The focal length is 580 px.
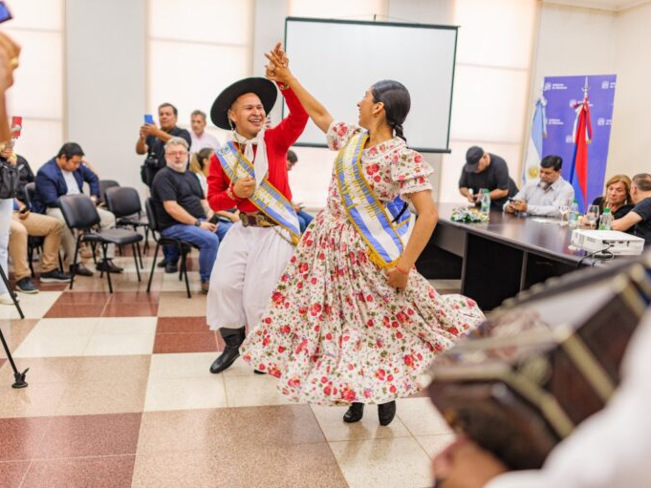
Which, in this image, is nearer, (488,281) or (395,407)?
(395,407)

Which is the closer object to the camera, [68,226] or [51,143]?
[68,226]

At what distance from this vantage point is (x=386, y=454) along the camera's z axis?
232 centimetres

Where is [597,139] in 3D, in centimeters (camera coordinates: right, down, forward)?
(325, -124, 703)

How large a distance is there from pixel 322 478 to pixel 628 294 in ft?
5.84

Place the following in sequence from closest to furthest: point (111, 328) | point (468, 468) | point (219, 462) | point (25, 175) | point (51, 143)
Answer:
point (468, 468), point (219, 462), point (111, 328), point (25, 175), point (51, 143)

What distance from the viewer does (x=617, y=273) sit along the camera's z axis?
1.96 ft

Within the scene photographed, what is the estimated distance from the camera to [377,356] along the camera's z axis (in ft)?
7.53

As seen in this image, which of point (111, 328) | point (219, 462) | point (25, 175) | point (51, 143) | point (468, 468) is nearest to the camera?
point (468, 468)

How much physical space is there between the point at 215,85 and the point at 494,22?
12.3ft

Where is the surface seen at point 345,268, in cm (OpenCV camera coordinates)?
(8, 10, 234)

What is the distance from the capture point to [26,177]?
5.71 metres

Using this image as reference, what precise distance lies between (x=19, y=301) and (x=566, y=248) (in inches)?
149

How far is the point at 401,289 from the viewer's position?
7.64ft

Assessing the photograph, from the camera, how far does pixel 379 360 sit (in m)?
2.29

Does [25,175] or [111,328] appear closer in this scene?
[111,328]

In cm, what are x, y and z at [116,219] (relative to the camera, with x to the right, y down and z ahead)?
(-210, -25, 583)

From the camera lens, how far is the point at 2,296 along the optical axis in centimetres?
419

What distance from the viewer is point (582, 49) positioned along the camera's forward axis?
319 inches

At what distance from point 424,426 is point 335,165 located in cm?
122

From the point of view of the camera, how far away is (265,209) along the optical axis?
9.30 feet

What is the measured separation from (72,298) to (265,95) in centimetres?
252

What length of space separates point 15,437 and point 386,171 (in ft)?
6.00
